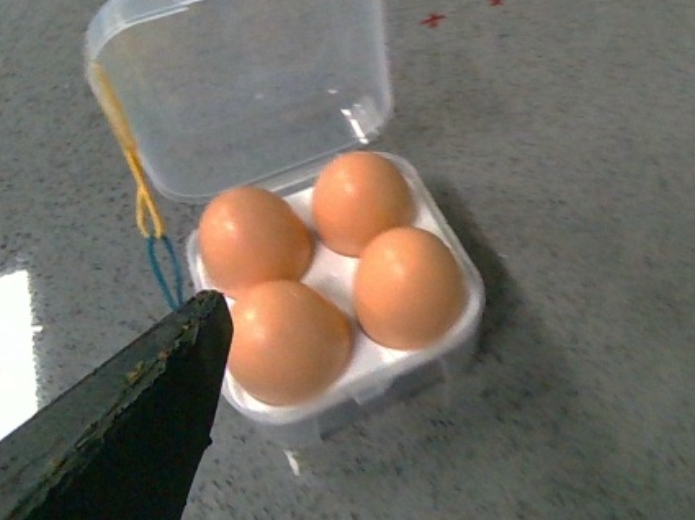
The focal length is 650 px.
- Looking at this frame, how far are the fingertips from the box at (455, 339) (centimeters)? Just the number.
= 13.8
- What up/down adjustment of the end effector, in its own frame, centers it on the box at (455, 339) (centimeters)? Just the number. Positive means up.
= -10.0
